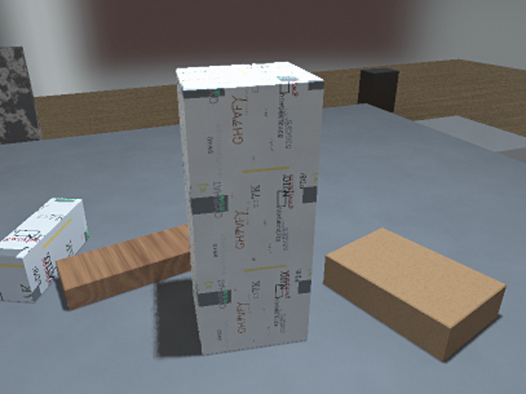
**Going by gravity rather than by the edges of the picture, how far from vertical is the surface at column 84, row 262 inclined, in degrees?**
~90 degrees

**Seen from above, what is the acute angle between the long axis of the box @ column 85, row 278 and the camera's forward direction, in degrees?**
~57 degrees

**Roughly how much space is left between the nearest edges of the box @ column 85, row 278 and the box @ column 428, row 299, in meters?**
~0.09 metres

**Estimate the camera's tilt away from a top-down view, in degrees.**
~64 degrees

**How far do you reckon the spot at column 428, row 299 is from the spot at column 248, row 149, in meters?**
~0.16 metres

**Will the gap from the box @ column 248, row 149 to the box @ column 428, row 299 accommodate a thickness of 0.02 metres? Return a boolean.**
true

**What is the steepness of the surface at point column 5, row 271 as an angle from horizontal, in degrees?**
~90 degrees

